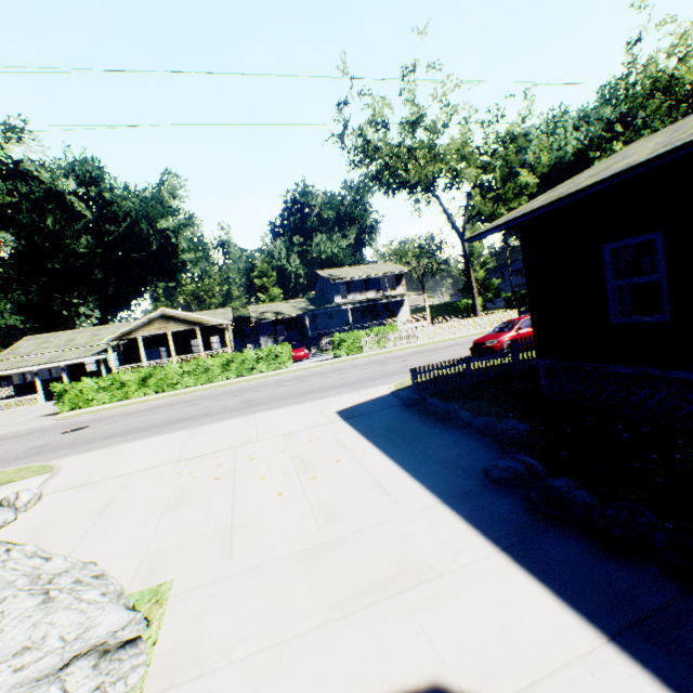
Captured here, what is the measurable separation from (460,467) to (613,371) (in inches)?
162

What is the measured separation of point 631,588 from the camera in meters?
3.27

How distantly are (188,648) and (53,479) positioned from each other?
8464 mm

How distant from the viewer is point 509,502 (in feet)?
16.1

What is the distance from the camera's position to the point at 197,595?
4133 mm

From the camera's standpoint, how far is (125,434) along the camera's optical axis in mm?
13125

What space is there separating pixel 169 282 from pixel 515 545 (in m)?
76.6

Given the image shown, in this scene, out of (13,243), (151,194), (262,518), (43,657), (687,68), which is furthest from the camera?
(151,194)

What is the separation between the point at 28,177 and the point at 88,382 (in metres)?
47.4

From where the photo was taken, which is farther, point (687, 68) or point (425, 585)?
point (687, 68)

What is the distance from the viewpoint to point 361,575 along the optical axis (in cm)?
401

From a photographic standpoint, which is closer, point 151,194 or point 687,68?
point 687,68

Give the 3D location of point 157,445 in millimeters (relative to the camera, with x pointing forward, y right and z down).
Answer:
(10695, -5832, 3058)

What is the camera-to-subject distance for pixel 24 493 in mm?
7641

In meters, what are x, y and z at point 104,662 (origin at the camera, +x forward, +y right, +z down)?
(3.07, -2.14, 2.80)

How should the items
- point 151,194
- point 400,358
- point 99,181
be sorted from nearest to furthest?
1. point 400,358
2. point 99,181
3. point 151,194

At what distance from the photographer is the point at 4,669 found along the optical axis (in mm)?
2500

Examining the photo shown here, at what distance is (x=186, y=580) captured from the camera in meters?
4.41

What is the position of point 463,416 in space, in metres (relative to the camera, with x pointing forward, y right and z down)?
(8.02, 2.72, 1.62)

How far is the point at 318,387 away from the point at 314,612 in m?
12.7

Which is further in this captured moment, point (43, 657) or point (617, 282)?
point (617, 282)

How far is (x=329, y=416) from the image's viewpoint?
10.9 metres

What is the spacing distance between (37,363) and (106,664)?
3638 cm
